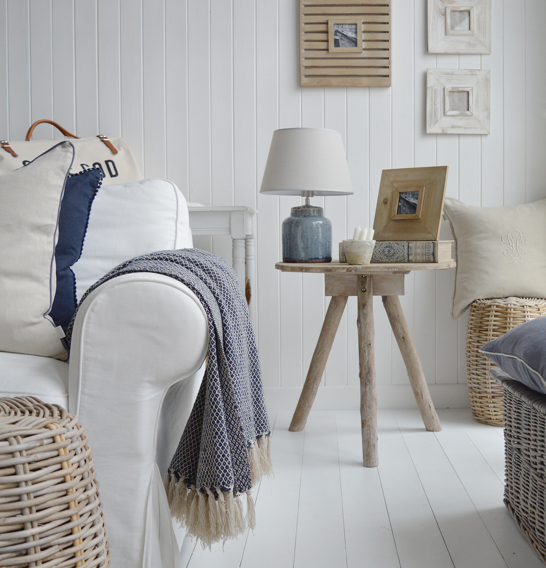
Input: how far is the wooden tripod side table at pixel 365,294 from the navy patterned throw blanket at pixel 219,403 in real life
Measure in m. Answer in a sentence.
Output: distance from the navy patterned throw blanket at pixel 219,403 to the wooden tripod side table at pixel 365,294 is roughly 0.75 m
Input: What's the actual width across the wooden table leg at pixel 367,371? Measure in m. Answer in a sentence.
Output: The span of the wooden table leg at pixel 367,371 from edge to edge is 0.04 m.
Input: Quick check: width of the table lamp? Measure in m. Answer in a sentence.
Output: From the image, the width of the table lamp is estimated at 0.26 m.
Input: The length of the wooden tripod side table at pixel 365,294 is what? Measure in m. Answer in a sentence.
Output: End to end, the wooden tripod side table at pixel 365,294 spans about 0.58 m.
Input: Let me know the length of the wooden table leg at pixel 367,371. Measure in m. Answer in a sentence.
Output: A ruler laid along the wooden table leg at pixel 367,371 would read about 0.53 m.
Input: Could you tell me how far apart the wooden table leg at pixel 367,371 and the navy and cream cushion at pixel 72,239 really are? Measure in m. Answer in a sentence.
Output: distance from the wooden table leg at pixel 367,371 to the navy and cream cushion at pixel 72,239 is roughly 0.88 m
Input: How long is the table lamp? Measure in m. Answer in a sentence.
Output: A ruler laid along the table lamp would read about 0.37 m.
